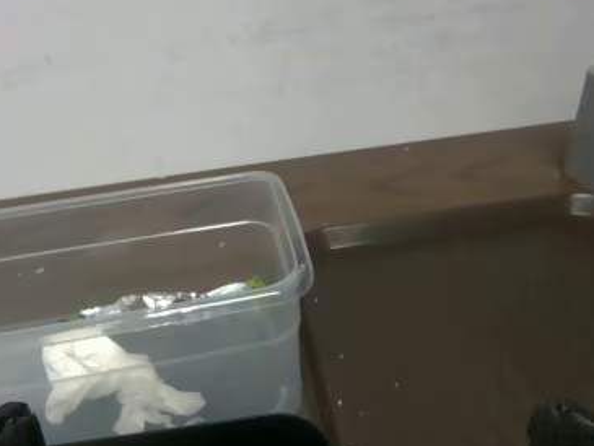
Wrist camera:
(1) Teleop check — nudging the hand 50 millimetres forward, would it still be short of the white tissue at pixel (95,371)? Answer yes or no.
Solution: yes
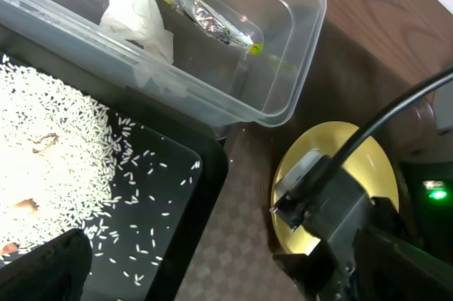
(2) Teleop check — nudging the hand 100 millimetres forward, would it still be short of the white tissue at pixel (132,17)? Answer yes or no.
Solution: yes
